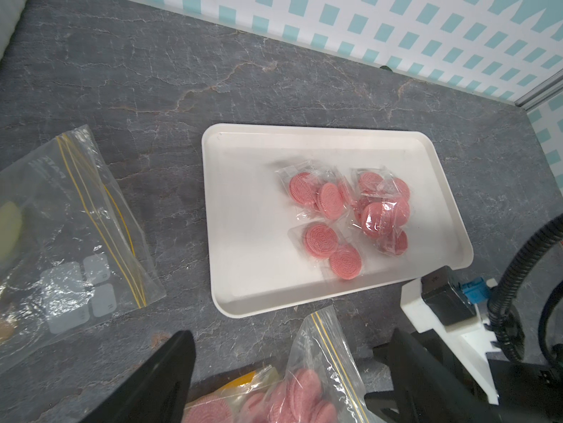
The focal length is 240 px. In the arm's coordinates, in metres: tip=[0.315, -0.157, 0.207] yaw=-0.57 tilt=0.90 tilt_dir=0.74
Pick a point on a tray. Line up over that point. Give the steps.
Tray: pixel (247, 224)
Going straight down, the gripper lands at: (234, 326)
Offset right in the image ≈ 0.007 m
Offset up in the image ≈ 0.110 m
Image right, in the arm's axes = (cos(yaw), sin(yaw)) = (cos(-0.57), sin(-0.57)) = (0.842, -0.540)
Image up, in the arm's axes = (-sin(yaw), cos(yaw)) = (0.540, 0.842)
Move = offset right × image right + offset up × image up = 0.007 × (0.842, -0.540) + 0.110 × (0.540, 0.842) = (0.065, 0.089) m
Target = tip + move = (0.315, -0.157) + (0.065, 0.089) = (0.380, -0.068) m
Distance to move = √(0.065² + 0.089²) = 0.110 m
Already lined up (within 0.02 m)? 0.110 ≥ 0.02, so no
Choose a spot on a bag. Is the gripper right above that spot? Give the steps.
Bag: pixel (313, 372)
Going straight down, the gripper lands at: (234, 326)
Offset right in the image ≈ 0.086 m
Offset up in the image ≈ -0.043 m
Image right, in the arm's axes = (cos(yaw), sin(yaw)) = (cos(-0.57), sin(-0.57)) = (0.842, -0.540)
Image up, in the arm's axes = (-sin(yaw), cos(yaw)) = (0.540, 0.842)
Move = offset right × image right + offset up × image up = 0.086 × (0.842, -0.540) + (-0.043) × (0.540, 0.842) = (0.049, -0.083) m
Target = tip + move = (0.315, -0.157) + (0.049, -0.083) = (0.364, -0.240) m
Distance to move = √(0.049² + (-0.083)²) = 0.096 m
Lined up (within 0.02 m)? 0.096 ≥ 0.02, so no
